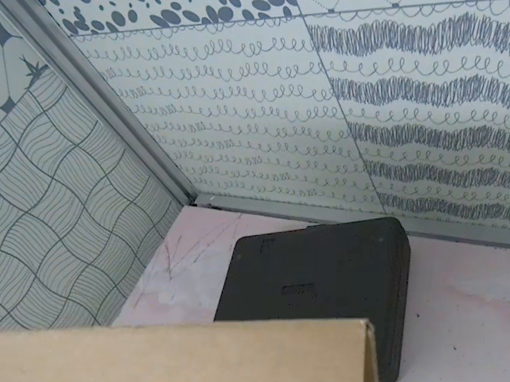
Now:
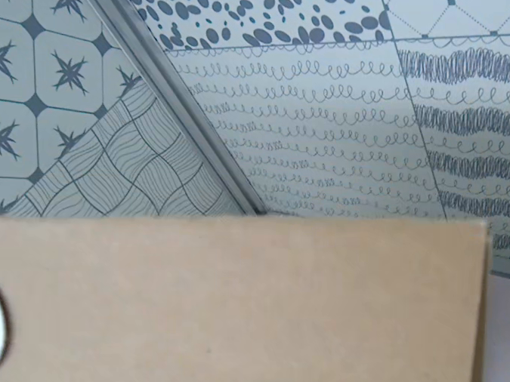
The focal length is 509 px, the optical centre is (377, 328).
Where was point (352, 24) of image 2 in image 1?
[259, 1]
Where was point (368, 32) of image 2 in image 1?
[276, 9]
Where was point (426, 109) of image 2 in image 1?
[341, 81]
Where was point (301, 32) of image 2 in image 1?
[210, 12]
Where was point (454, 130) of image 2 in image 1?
[370, 100]
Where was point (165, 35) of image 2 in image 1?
[68, 20]
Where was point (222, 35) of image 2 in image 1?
[128, 17]
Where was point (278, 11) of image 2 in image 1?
out of view
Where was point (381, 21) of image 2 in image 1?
out of view
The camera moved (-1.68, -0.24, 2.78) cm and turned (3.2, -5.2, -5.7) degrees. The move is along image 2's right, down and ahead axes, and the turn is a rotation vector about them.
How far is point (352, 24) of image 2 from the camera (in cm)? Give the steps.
In image 1: (259, 1)
Lens distortion: small, but non-square pixels can throw off triangulation
Estimated depth: about 50.0 cm
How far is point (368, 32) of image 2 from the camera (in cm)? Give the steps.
In image 1: (276, 9)
Lens distortion: small, but non-square pixels can throw off triangulation
Estimated depth: about 49.7 cm
